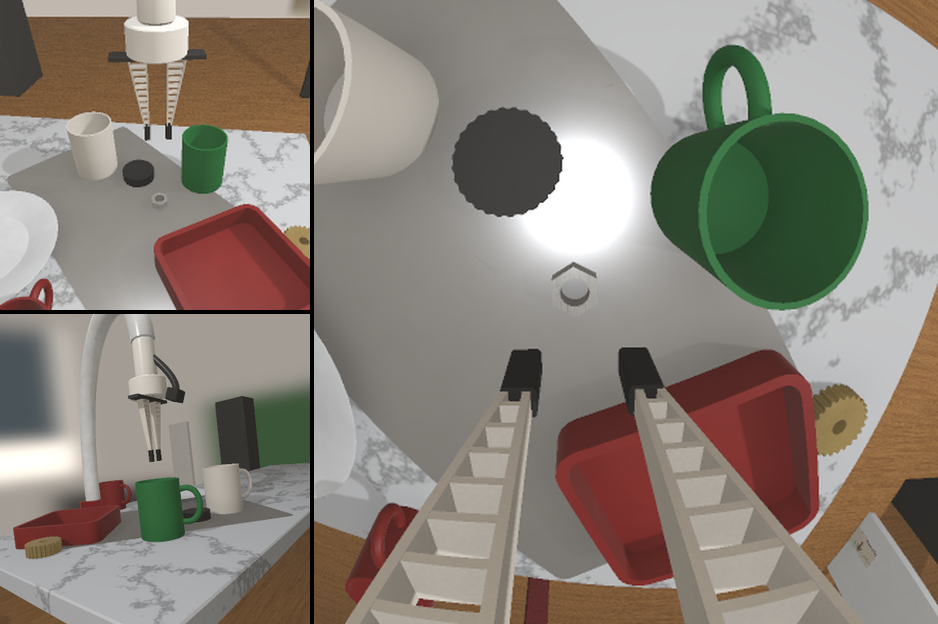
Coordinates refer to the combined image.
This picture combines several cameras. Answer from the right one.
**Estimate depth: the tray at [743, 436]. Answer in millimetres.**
293 mm.

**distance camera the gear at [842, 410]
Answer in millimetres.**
278 mm.

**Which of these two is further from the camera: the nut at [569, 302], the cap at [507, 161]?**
The nut.

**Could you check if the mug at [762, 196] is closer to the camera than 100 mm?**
No.

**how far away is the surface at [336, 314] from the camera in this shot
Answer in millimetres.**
230 mm.

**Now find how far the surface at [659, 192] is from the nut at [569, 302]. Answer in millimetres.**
82 mm.

